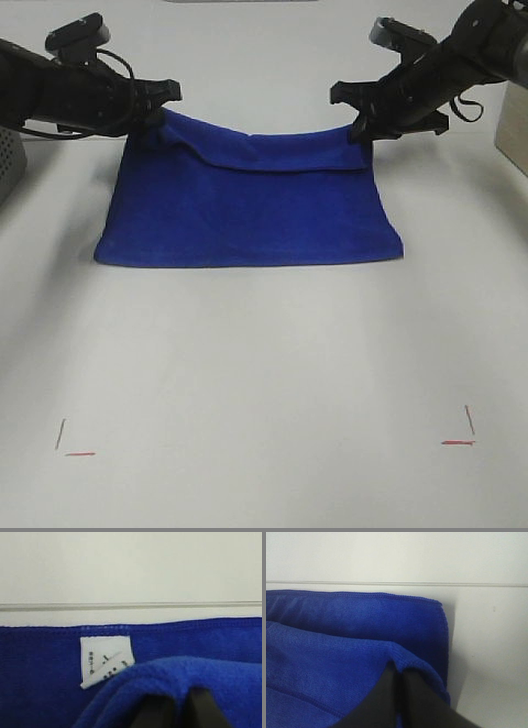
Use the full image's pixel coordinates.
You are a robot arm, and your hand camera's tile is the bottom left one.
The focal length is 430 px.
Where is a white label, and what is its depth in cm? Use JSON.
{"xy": [106, 663], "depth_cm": 21.7}
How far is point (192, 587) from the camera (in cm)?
26.7
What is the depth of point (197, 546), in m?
0.287
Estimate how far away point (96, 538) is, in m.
0.258
